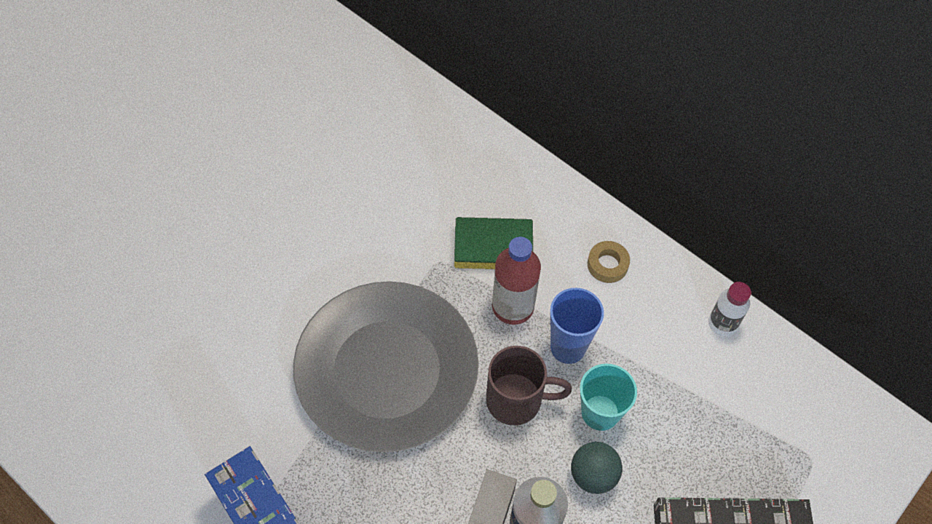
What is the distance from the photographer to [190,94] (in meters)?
1.67

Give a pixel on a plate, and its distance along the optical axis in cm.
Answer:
[385, 366], 143.5 cm

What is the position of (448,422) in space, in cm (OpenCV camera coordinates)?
(-2.4, 21.4, 137.7)

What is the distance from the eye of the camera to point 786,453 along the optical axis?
4.550 feet

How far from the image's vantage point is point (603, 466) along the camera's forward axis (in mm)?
1306

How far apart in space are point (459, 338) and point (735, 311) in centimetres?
37.9

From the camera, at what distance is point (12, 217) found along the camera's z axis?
60.95 inches

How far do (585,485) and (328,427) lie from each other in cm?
34.5

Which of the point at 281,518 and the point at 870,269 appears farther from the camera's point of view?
the point at 870,269

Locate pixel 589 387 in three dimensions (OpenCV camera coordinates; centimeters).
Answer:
(16.6, 16.9, 138.7)

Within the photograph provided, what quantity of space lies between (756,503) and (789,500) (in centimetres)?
4.3

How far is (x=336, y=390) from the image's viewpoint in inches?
55.72

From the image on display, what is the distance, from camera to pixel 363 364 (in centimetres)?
143.5

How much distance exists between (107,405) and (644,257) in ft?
2.59

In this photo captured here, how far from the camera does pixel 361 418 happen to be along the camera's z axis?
1395 mm

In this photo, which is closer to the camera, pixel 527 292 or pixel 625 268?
pixel 527 292

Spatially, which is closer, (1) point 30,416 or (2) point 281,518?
(2) point 281,518

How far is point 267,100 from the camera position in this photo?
1663 mm
